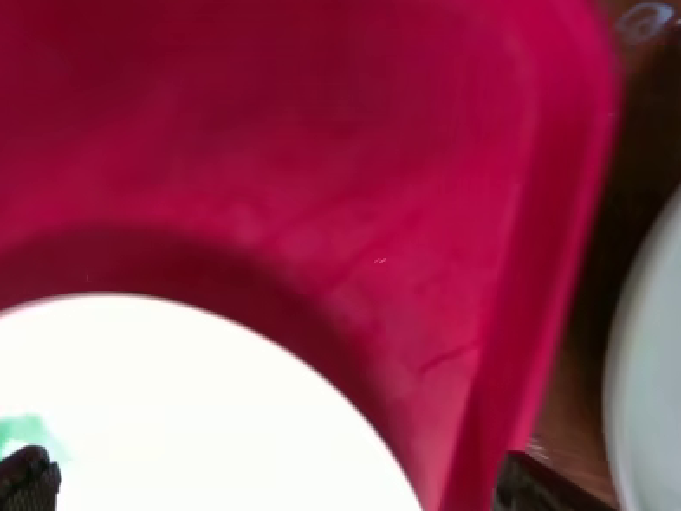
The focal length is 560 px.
Prompt: How distant is point (x=219, y=262) from point (x=525, y=174) (centimetres)? Answer in a sentence.
Response: From point (x=525, y=174) to point (x=219, y=262) it is 9.5 cm.

Prompt: distance from point (x=9, y=224) to point (x=326, y=73) (centimetres)? Answer in a sentence.
Response: The vector from point (x=9, y=224) to point (x=326, y=73) has a length of 11.7 cm.

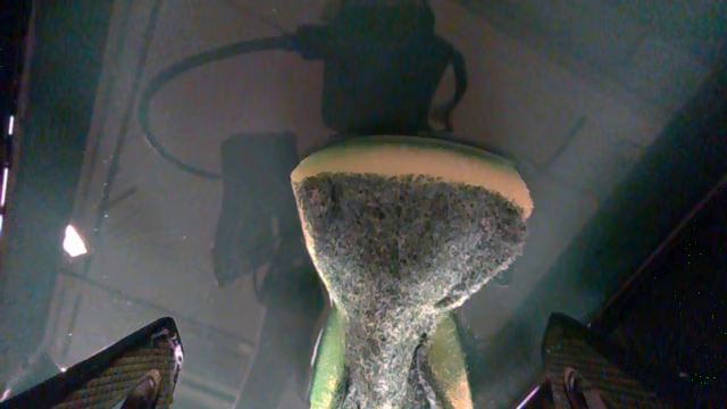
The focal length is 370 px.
Prompt: How distant is point (x=70, y=83) from point (x=342, y=223) (centimetres)? Answer in a sentence.
Response: From point (x=342, y=223) to point (x=70, y=83) it is 7.9 cm.

Prompt: distance from point (x=253, y=61) to point (x=428, y=66) (centimetres)? Answer in a sentence.
Response: The vector from point (x=253, y=61) to point (x=428, y=66) has a length of 4.4 cm.

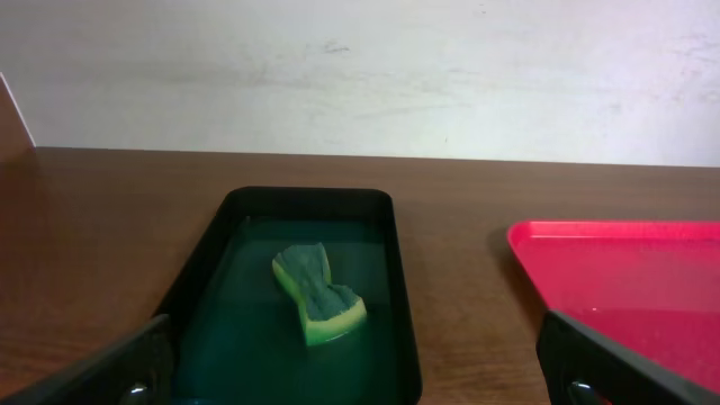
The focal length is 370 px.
Prompt: How distant is point (x=683, y=356) from point (x=592, y=318) (centimetres)? Answer in a sentence.
Response: From point (x=592, y=318) to point (x=683, y=356) it is 6.4 cm.

Prompt: distance from point (x=266, y=221) to point (x=360, y=388) (centimetres)? Answer in a sentence.
Response: The vector from point (x=266, y=221) to point (x=360, y=388) has a length of 23.7 cm.

